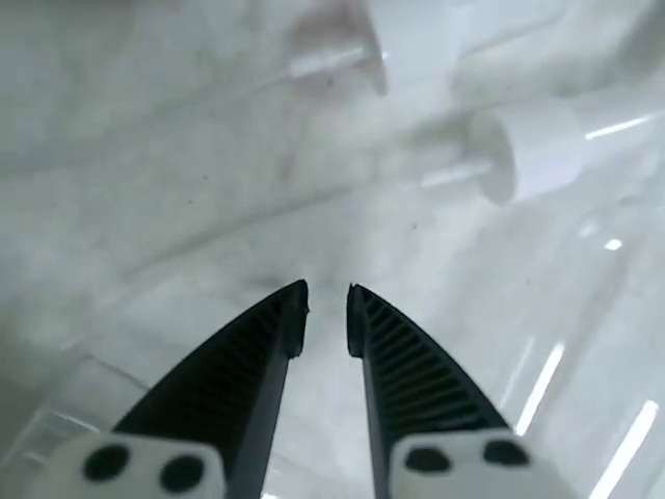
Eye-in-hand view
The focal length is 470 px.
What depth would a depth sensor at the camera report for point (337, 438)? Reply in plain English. 14.6 centimetres.
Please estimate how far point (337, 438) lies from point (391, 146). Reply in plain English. Straight line: 9.0 centimetres.
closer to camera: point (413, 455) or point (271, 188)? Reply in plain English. It looks like point (413, 455) is nearer.
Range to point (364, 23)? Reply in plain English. Close to 11.7 centimetres.
